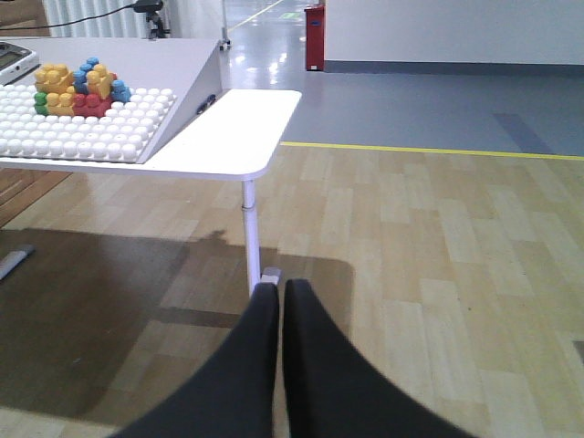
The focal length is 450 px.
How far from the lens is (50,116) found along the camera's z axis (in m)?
0.98

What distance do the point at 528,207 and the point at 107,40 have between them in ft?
5.90

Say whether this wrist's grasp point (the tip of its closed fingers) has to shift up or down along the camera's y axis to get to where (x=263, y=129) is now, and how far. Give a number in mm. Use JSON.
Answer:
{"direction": "up", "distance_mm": 193}

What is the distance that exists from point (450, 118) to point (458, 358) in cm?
218.9

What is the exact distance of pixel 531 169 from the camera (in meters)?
2.35

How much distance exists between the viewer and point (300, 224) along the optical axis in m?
1.90

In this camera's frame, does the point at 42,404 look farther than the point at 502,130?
No

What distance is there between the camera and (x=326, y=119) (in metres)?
3.11

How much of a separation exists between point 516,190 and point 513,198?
102 millimetres

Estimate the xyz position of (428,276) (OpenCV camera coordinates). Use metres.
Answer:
(0.509, 0.267, 1.575)

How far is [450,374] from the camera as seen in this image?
47.94 inches

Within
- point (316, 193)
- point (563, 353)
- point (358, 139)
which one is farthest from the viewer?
point (358, 139)

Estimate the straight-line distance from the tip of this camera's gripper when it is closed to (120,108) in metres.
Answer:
0.96

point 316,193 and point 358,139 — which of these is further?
point 358,139

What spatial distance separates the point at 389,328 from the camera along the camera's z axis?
4.481 ft

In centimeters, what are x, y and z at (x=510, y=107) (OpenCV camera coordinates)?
(164.0, -67.0, 326.2)

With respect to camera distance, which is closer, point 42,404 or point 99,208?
point 42,404

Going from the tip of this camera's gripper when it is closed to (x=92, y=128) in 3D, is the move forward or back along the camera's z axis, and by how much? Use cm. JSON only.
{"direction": "forward", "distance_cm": 81.6}

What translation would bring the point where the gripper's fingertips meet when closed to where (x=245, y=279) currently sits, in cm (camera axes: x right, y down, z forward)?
(-13.1, 25.0, 146.3)

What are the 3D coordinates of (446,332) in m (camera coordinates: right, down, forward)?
(0.489, 0.394, 1.349)

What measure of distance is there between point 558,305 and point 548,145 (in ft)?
5.02

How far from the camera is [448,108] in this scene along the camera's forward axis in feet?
10.75

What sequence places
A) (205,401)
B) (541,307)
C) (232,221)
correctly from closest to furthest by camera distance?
(205,401) < (541,307) < (232,221)

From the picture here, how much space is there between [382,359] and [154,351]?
650 millimetres

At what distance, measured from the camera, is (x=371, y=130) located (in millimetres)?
2902

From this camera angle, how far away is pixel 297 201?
2088 millimetres

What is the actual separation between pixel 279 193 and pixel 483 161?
115.1 cm
